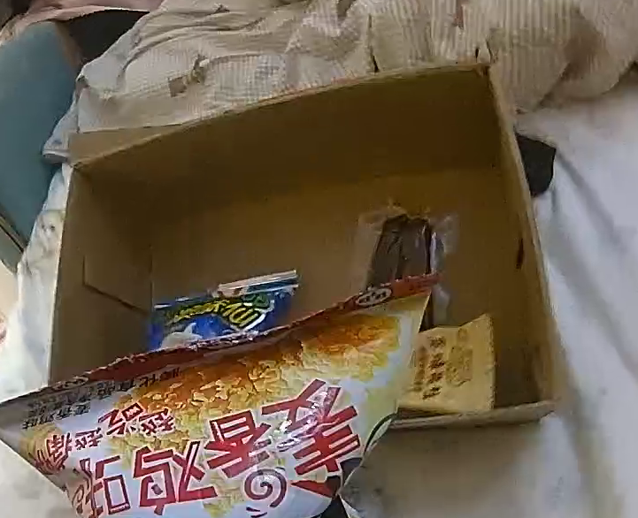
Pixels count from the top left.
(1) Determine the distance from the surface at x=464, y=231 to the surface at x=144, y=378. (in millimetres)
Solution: ~282 millimetres.
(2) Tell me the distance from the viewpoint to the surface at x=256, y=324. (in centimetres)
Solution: ~32.7 centimetres.
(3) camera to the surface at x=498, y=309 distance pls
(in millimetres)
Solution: ~327 millimetres.
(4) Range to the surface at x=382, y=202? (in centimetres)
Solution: ~37.9 centimetres.
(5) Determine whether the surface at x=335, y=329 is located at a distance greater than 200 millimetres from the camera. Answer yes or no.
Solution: No.
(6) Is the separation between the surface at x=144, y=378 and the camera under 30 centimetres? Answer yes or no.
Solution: Yes.
